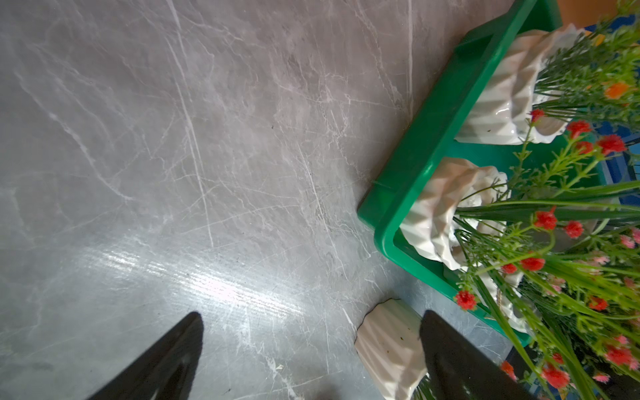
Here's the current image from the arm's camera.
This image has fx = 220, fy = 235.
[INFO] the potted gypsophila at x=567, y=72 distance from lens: 15.2 cm.
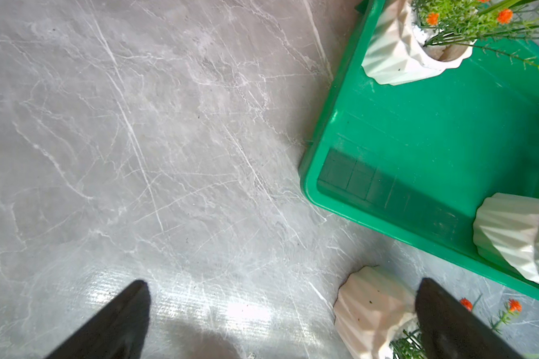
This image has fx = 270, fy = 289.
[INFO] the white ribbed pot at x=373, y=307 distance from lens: 26.6 cm.
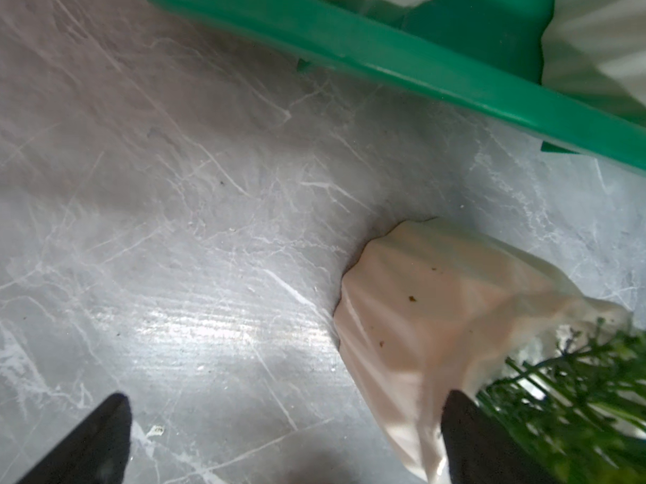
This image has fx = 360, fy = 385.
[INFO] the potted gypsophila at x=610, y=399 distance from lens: 8.6 cm.
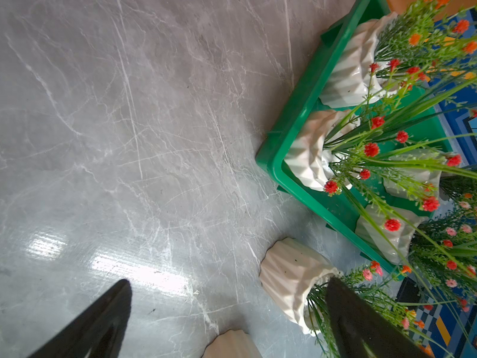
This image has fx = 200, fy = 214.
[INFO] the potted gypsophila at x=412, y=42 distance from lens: 16.3 cm.
